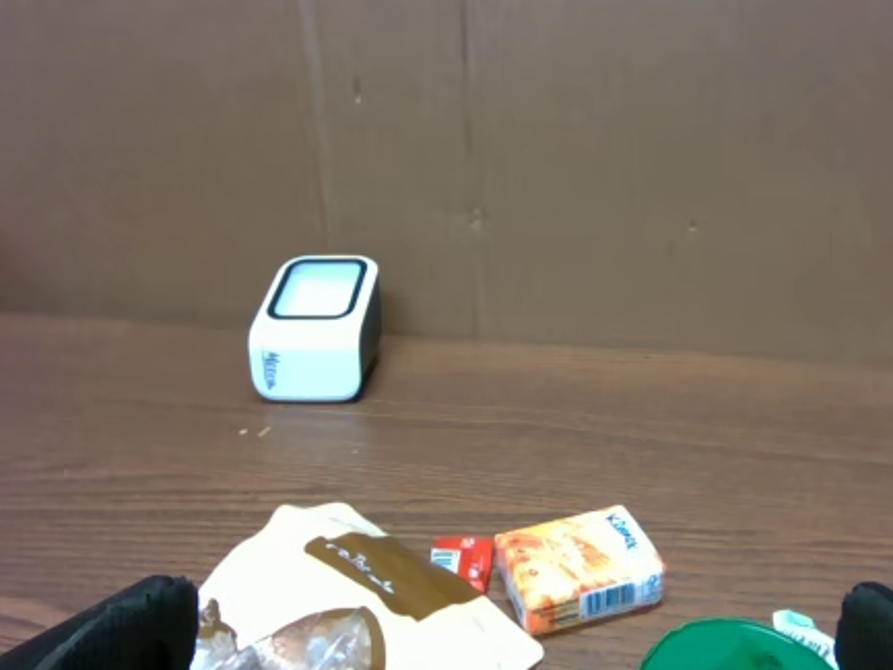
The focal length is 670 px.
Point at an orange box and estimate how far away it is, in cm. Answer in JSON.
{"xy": [578, 563], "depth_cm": 33.0}
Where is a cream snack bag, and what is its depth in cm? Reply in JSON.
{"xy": [353, 642], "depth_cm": 27.9}
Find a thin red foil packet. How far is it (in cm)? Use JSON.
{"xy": [465, 553], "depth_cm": 36.6}
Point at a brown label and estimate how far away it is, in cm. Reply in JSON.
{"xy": [417, 588], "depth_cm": 31.6}
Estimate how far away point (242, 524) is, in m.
0.404
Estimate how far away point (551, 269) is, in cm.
61.2
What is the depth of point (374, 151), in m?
0.602
